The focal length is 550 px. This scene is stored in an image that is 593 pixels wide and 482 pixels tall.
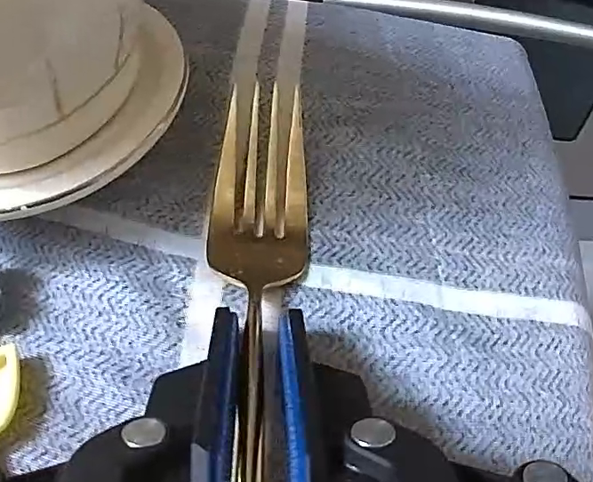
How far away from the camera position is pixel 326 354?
13.0cm

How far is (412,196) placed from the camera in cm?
15.9

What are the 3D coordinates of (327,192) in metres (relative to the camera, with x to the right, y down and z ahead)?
(0.009, -0.014, 0.158)

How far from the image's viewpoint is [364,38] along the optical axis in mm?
199

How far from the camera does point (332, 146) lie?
16.8cm

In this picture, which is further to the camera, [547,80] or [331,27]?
[547,80]

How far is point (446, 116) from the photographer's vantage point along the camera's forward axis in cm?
18.0

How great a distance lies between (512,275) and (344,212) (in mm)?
52

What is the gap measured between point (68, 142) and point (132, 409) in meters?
0.07

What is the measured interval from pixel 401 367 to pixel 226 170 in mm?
73

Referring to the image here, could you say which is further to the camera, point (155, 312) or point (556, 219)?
point (556, 219)

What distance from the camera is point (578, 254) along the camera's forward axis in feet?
0.51

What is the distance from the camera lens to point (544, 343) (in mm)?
135

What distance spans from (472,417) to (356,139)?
0.09 m

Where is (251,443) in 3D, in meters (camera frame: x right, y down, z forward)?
(-0.009, 0.042, 0.108)

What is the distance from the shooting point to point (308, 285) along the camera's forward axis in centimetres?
14.0

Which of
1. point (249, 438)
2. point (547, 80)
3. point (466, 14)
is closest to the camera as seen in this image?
point (249, 438)

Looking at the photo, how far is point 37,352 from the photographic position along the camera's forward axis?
12.3cm

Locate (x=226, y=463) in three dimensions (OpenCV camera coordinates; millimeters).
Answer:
(-11, 35, 81)

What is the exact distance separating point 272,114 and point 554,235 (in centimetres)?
9.6

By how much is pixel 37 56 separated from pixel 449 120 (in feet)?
0.43

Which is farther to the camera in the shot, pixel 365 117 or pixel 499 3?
pixel 499 3

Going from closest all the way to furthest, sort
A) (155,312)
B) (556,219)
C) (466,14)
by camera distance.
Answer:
(155,312) → (556,219) → (466,14)
